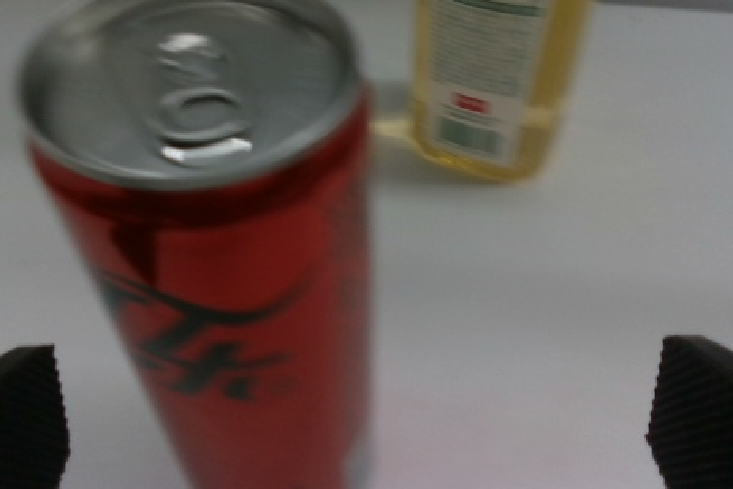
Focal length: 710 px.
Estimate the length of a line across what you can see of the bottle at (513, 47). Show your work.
True size: about 5.7 cm
Opposite edges: (417, 44), (577, 50)
Size in the image = sqrt((577 - 417)^2 + (50 - 44)^2) = 160 px
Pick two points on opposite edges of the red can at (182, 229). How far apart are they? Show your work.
True size: about 6.1 cm
Opposite edges: (69, 231), (365, 228)
Size in the image = sqrt((365 - 69)^2 + (231 - 228)^2) = 296 px
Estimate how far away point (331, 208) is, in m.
0.139
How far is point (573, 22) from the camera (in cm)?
25.0
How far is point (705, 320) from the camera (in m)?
0.247
